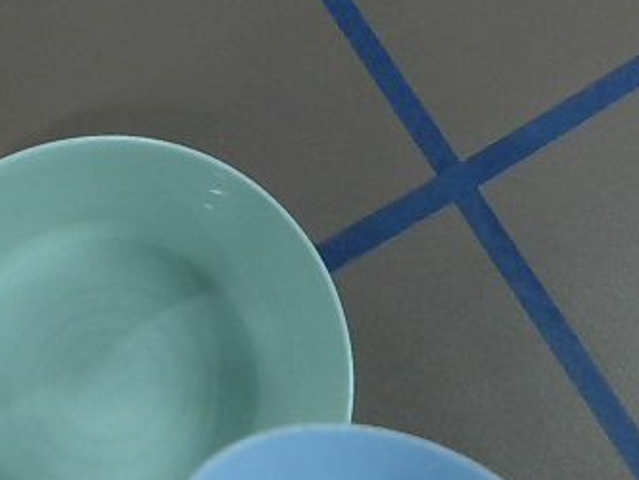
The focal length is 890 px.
What's the depth to the spot at pixel x=137, y=189? Tell me briefly.

24.3 cm.

i need the depth for the spot at pixel x=250, y=31
Tell me briefly.

29.5 cm.

Say the depth of the spot at pixel x=144, y=223. Answer in a sentence.

It's about 25.6 cm away.

What is the depth value of the spot at pixel x=4, y=144? Answer in a sentence.

It's about 26.7 cm away.

Of the spot at pixel x=39, y=150 and the spot at pixel x=624, y=206, which has the smaller depth? Answer in a sentence.

The closer one is the spot at pixel x=39, y=150.

Need depth of the spot at pixel x=503, y=396 from the camera. Tell me briefly.

28.4 cm from the camera.

How much is the distance from the spot at pixel x=624, y=206 to the spot at pixel x=39, y=150? Answer in a sentence.

My estimate is 19.8 cm.

